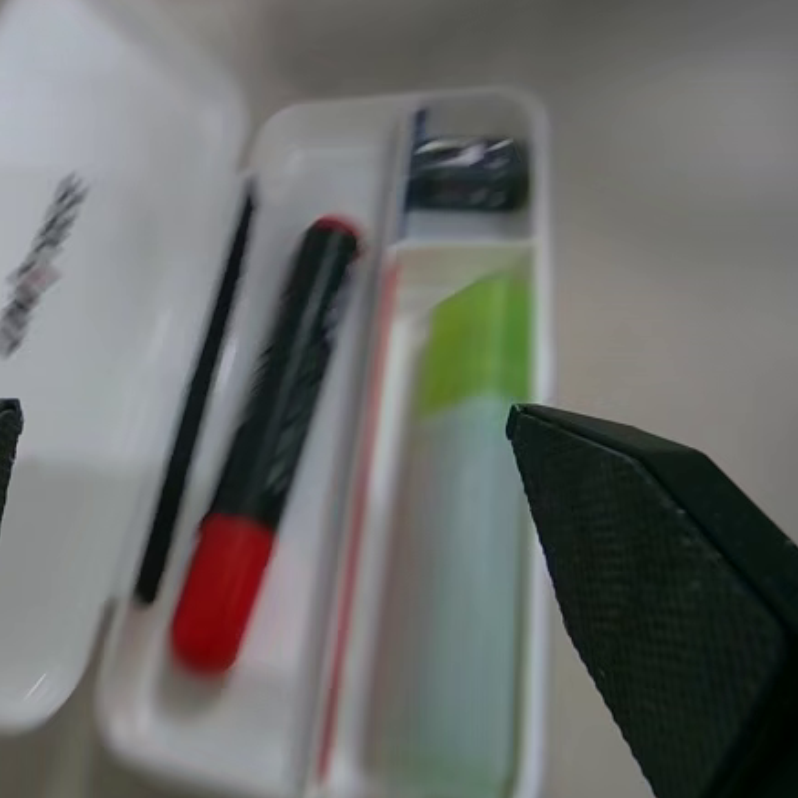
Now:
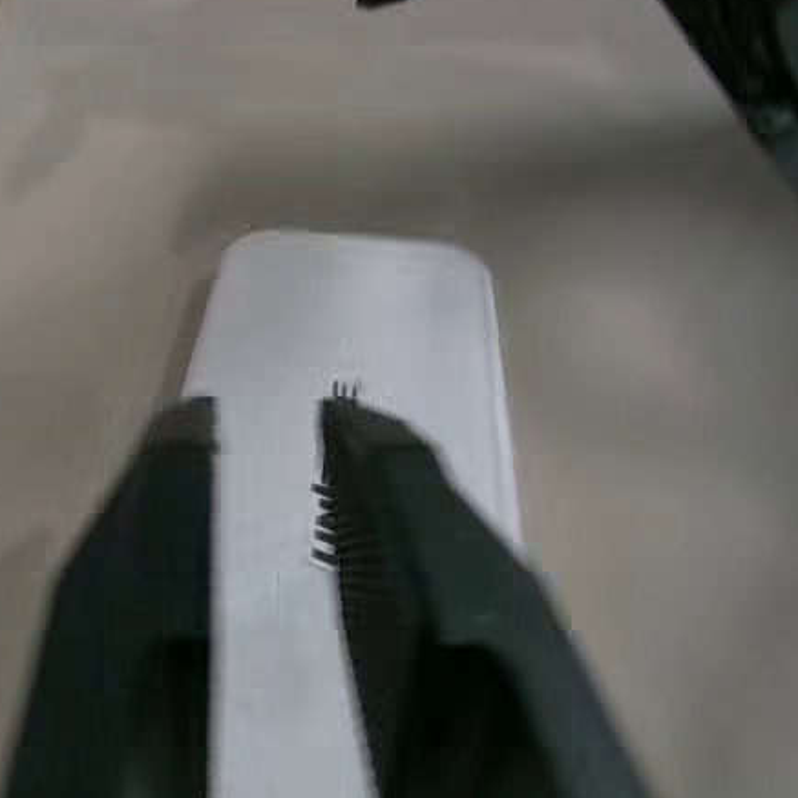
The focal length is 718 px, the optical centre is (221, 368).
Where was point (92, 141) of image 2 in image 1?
hidden
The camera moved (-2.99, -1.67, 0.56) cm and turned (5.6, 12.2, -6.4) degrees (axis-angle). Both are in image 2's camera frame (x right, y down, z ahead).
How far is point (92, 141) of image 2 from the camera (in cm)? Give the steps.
In image 1: hidden, so can't triangulate
Estimated depth ~ 27.7 cm
